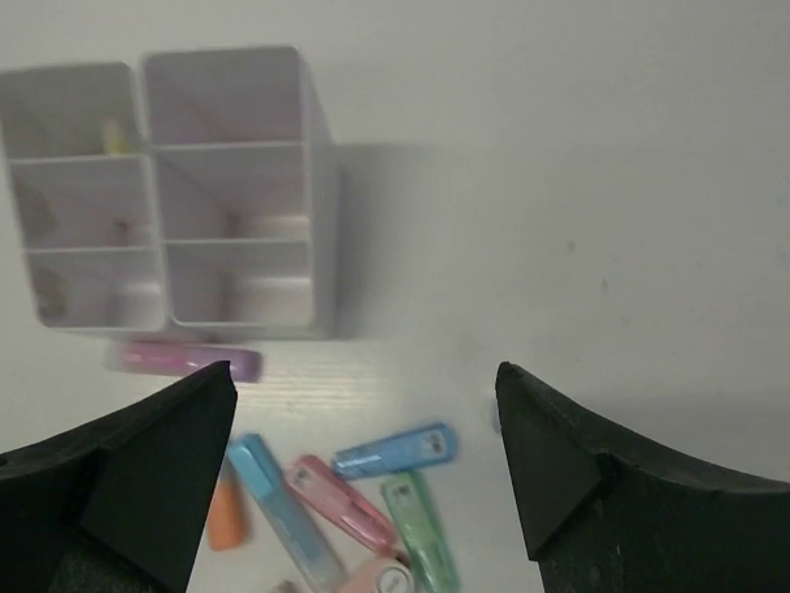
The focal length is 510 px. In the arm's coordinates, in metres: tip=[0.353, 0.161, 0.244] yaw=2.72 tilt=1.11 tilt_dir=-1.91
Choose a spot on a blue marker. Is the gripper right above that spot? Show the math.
Blue marker: pixel (422, 447)
Going straight down, the gripper lands at: (429, 408)
Error right in the image: about -0.004 m
Error up in the image: about -0.026 m
Image right, in the arm's axes = (cos(yaw), sin(yaw)) = (cos(2.72), sin(2.72)) = (-0.912, 0.409)
Image up, in the arm's axes = (-sin(yaw), cos(yaw)) = (-0.409, -0.912)
Move = error right * image right + error up * image up = -0.004 * (-0.912, 0.409) + (-0.026) * (-0.409, -0.912) = (0.014, 0.022) m
New position = tip + move = (0.353, 0.161) + (0.014, 0.022) = (0.367, 0.183) m
Distance to move = sqrt(0.014^2 + 0.022^2) = 0.026 m
Lined up (within 0.02 m)? 0.026 >= 0.02, so no
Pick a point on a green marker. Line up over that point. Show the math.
Green marker: pixel (405, 490)
Going straight down, the gripper lands at: (429, 408)
Error right in the image: about -0.016 m
Error up in the image: about -0.054 m
Image right, in the arm's axes = (cos(yaw), sin(yaw)) = (cos(2.72), sin(2.72)) = (-0.912, 0.409)
Image up, in the arm's axes = (-sin(yaw), cos(yaw)) = (-0.409, -0.912)
Move = error right * image right + error up * image up = -0.016 * (-0.912, 0.409) + (-0.054) * (-0.409, -0.912) = (0.037, 0.043) m
New position = tip + move = (0.353, 0.161) + (0.037, 0.043) = (0.390, 0.204) m
Distance to move = sqrt(0.037^2 + 0.043^2) = 0.057 m
Lined up to begin with (within 0.02 m)? 0.057 >= 0.02, so no
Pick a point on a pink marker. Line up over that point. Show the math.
Pink marker: pixel (310, 477)
Going straight down, the gripper lands at: (429, 408)
Error right in the image: about -0.081 m
Error up in the image: about -0.046 m
Image right, in the arm's axes = (cos(yaw), sin(yaw)) = (cos(2.72), sin(2.72)) = (-0.912, 0.409)
Image up, in the arm's axes = (-sin(yaw), cos(yaw)) = (-0.409, -0.912)
Move = error right * image right + error up * image up = -0.081 * (-0.912, 0.409) + (-0.046) * (-0.409, -0.912) = (0.093, 0.009) m
New position = tip + move = (0.353, 0.161) + (0.093, 0.009) = (0.446, 0.170) m
Distance to move = sqrt(0.093^2 + 0.009^2) = 0.093 m
Lined up to begin with (within 0.02 m)? 0.093 >= 0.02, so no
